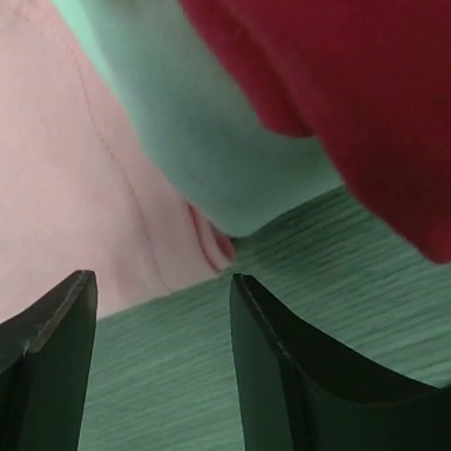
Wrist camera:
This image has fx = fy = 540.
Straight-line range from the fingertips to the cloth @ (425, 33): 10.5 cm.
